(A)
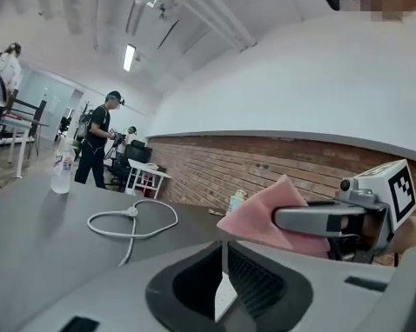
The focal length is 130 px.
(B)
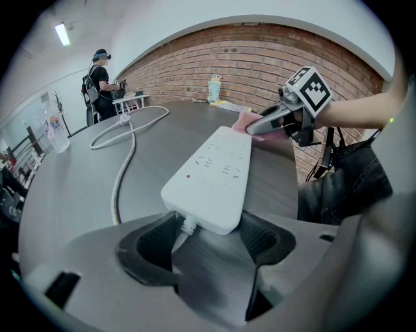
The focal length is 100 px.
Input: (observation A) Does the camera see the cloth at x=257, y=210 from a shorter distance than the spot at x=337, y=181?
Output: Yes.
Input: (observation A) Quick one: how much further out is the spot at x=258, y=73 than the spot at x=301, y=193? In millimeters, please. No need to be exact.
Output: Approx. 457 mm.
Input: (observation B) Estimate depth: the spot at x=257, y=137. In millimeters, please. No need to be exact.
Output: Approx. 216 mm.
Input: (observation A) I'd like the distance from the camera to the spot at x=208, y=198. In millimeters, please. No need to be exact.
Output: Approx. 1272 mm.
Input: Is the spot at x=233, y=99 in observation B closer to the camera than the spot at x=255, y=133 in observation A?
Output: Yes.
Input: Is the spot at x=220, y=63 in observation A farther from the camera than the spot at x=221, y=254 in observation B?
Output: Yes.
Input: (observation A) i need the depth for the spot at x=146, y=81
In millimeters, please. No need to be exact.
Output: Approx. 4053 mm.
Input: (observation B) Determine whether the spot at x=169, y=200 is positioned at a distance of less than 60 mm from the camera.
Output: No.
